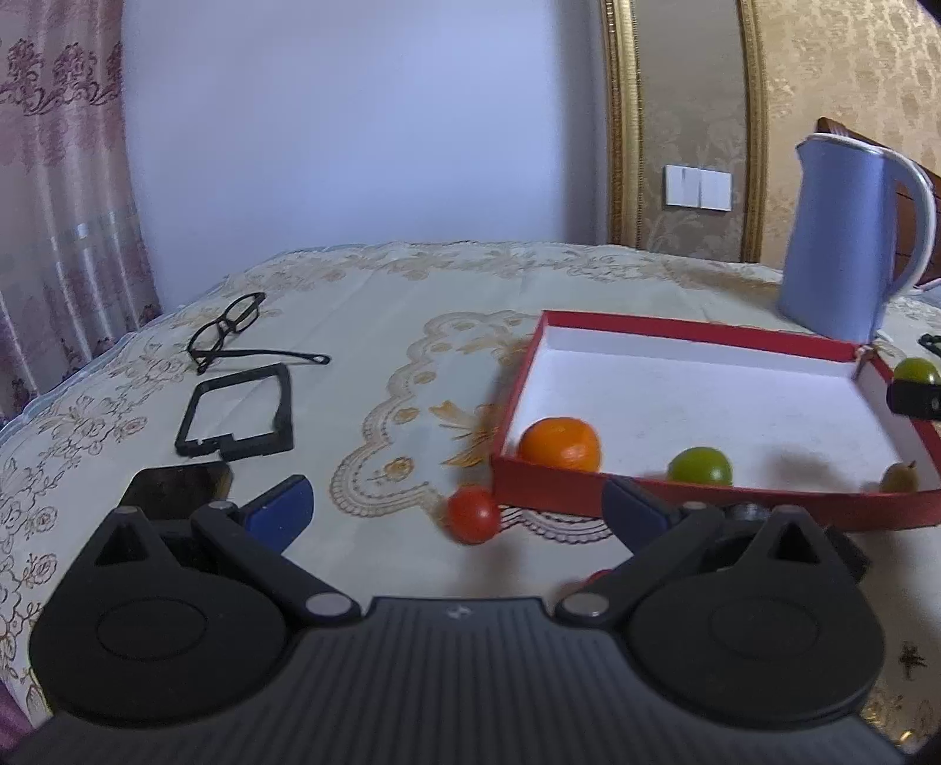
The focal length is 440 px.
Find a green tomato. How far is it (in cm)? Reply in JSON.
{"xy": [704, 466], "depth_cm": 19.1}
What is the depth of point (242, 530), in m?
0.080
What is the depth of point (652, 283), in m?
0.516
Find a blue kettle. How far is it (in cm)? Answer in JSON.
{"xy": [818, 296], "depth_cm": 37.4}
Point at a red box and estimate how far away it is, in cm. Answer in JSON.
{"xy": [801, 421], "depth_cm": 25.3}
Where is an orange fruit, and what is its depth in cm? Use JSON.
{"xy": [553, 442], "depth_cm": 21.5}
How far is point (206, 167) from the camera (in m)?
0.906
